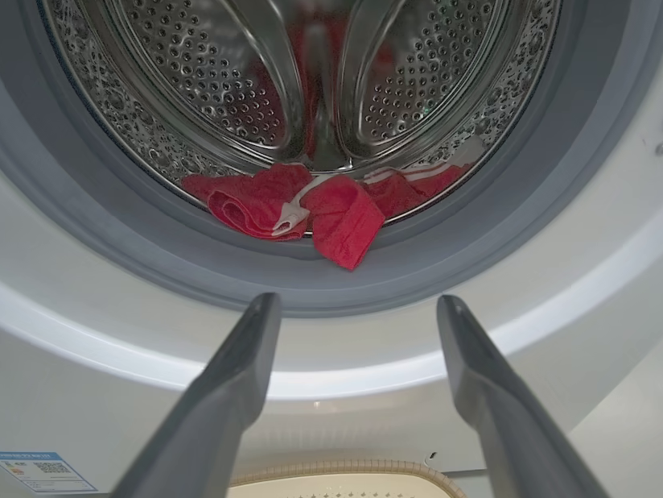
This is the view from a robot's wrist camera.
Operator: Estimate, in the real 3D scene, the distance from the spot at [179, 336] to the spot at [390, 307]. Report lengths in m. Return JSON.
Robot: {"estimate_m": 0.150}
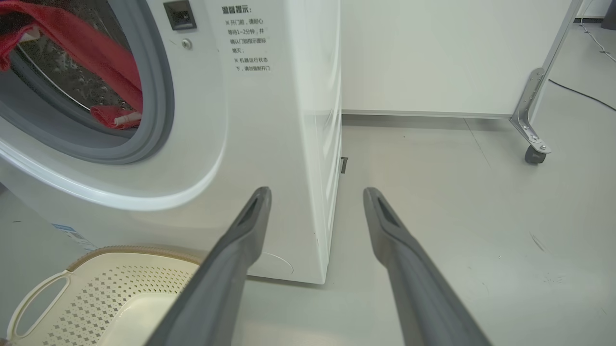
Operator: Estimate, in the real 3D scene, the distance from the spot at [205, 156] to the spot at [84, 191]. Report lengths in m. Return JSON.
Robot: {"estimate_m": 0.258}
